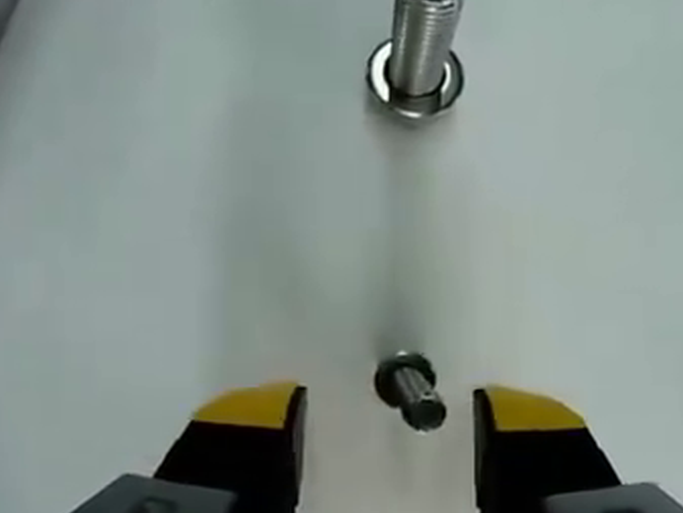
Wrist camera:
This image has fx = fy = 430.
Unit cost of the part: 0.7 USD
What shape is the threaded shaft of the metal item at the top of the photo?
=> Cylindrical
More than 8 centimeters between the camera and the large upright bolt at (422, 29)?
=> Yes
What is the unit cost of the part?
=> 0.7 USD
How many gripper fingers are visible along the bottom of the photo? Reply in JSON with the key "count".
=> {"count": 2}
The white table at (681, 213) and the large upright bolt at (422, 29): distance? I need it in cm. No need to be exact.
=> 14 centimeters
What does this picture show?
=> Two metal bolts stand on a pale surface, with the black and yellow fingers of a gripper reaching in from the bottom edge.
